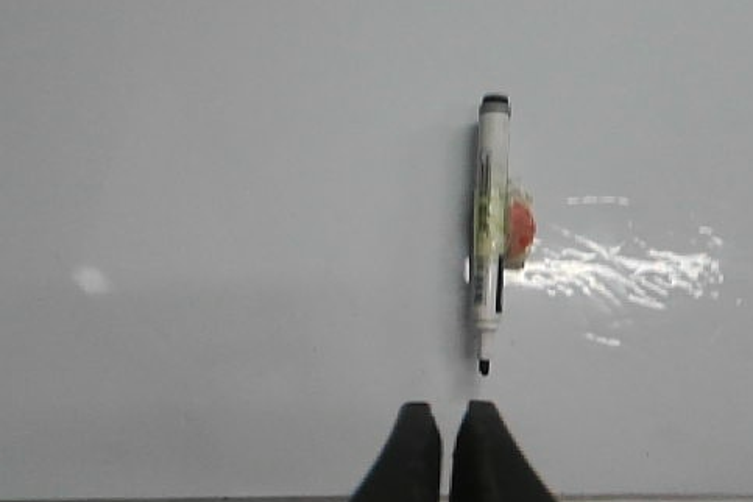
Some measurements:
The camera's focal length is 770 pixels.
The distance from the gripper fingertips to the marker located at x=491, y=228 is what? It's 24.7 centimetres.
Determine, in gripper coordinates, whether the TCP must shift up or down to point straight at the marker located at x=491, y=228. It's down in the gripper's frame.
